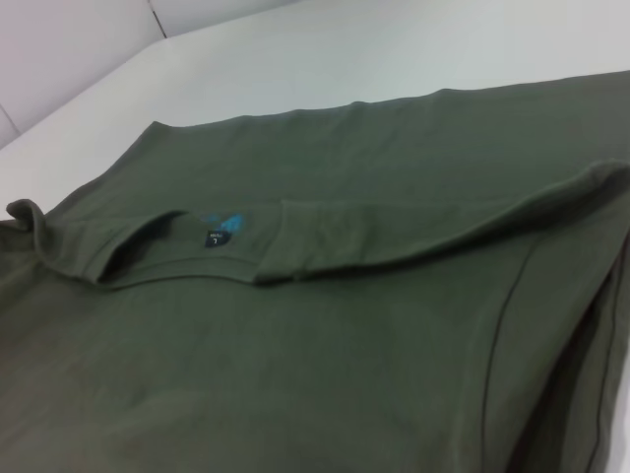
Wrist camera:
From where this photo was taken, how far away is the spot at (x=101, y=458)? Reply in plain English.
From the viewpoint of this photo, the spot at (x=101, y=458) is 28.5 cm away.
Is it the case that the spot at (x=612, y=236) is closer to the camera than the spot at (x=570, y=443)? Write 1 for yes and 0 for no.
0
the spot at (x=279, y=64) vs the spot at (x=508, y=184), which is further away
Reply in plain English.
Of the spot at (x=279, y=64) and the spot at (x=508, y=184), the more remote from the camera is the spot at (x=279, y=64).
